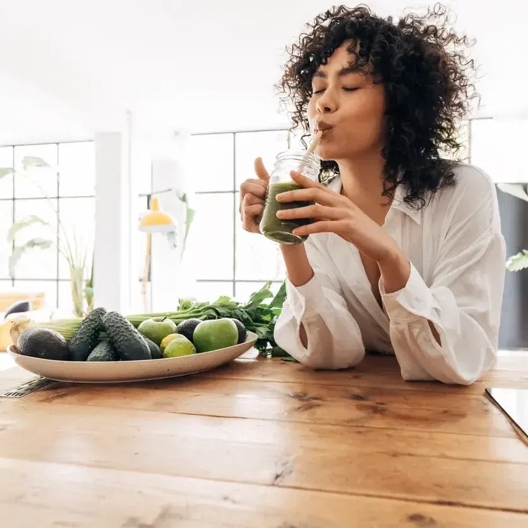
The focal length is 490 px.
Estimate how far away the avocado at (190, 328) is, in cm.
124.1
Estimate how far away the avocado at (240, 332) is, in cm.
124.7
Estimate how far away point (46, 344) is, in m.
1.035
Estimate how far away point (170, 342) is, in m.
1.165
